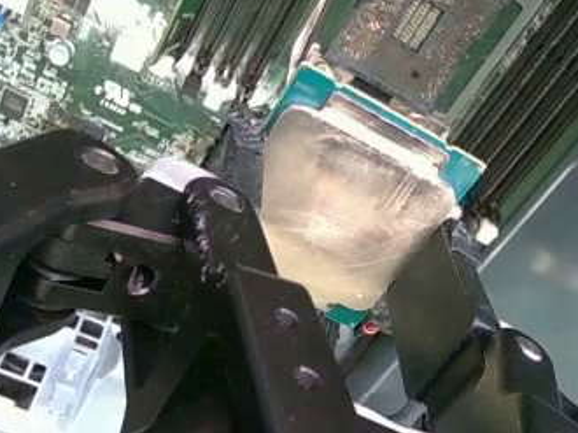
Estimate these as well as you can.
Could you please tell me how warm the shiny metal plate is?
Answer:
Sorry, I can't tell its temperature from a photo.
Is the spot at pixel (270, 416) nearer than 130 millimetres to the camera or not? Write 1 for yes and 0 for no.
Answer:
1
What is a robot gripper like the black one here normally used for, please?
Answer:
Grasping and moving objects.
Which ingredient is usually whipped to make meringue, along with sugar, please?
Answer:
Egg whites.
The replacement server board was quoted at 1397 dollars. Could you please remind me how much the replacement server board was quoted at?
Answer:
1397 dollars.
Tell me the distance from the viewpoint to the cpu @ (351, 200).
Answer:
About 145 millimetres.
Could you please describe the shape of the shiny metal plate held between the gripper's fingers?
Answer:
It is flat and roughly square, with rounded corners.
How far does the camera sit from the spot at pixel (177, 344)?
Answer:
Around 99 millimetres.
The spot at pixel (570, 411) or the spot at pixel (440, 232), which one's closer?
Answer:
It's the spot at pixel (570, 411).
